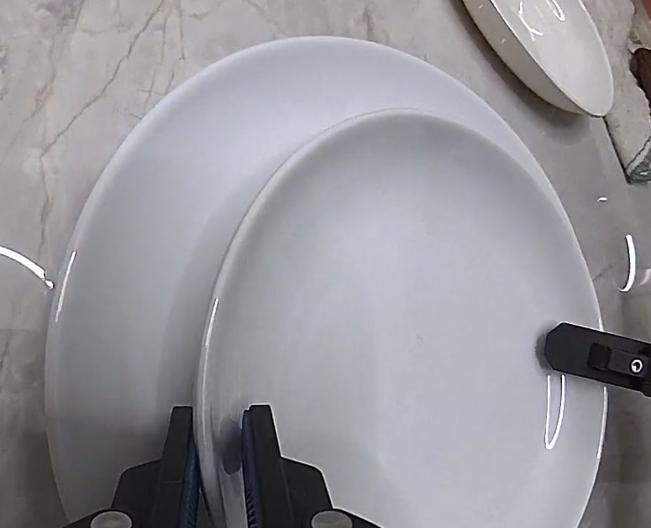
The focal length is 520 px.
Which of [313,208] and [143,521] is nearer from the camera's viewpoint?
[143,521]

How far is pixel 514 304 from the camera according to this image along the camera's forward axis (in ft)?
0.642

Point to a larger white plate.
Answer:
(170, 223)

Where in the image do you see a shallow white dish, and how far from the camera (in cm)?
[530,5], 30.8 cm

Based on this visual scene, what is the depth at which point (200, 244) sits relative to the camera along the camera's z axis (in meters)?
0.123

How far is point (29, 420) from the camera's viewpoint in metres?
0.108

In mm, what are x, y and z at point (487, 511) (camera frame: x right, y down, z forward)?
(64, 89, 172)

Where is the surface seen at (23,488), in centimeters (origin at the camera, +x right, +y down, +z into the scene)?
(-7.2, 5.6, 10.3)

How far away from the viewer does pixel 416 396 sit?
0.161 m

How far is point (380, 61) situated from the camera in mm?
175

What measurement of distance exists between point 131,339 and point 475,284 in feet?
0.406

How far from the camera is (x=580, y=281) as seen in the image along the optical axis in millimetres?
199

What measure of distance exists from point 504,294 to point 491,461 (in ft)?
0.206

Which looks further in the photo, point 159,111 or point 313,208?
point 313,208

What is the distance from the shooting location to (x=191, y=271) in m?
0.120

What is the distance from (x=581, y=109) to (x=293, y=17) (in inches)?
6.99

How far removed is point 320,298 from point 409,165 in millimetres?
56

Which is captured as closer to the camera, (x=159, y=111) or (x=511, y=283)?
(x=159, y=111)

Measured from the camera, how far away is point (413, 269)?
16.6 cm
